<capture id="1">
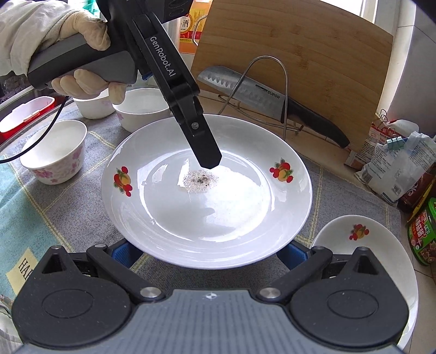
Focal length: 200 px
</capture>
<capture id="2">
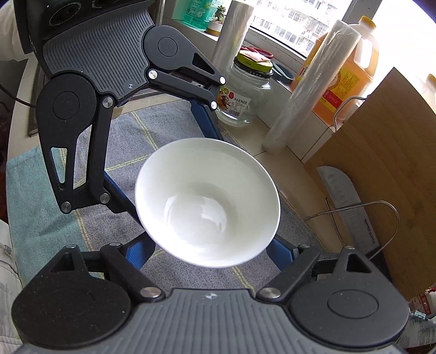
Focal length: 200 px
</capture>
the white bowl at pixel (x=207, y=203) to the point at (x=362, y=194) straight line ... 26 cm
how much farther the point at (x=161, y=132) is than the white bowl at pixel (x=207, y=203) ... 18 cm
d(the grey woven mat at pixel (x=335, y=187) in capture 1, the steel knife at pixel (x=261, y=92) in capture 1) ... 20 cm
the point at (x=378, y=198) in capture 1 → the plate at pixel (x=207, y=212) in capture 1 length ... 32 cm
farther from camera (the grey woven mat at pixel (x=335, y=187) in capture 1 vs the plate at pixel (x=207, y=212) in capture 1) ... the grey woven mat
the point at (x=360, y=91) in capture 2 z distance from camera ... 27 cm
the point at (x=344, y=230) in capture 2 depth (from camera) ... 31 cm
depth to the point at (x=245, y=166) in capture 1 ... 19 cm
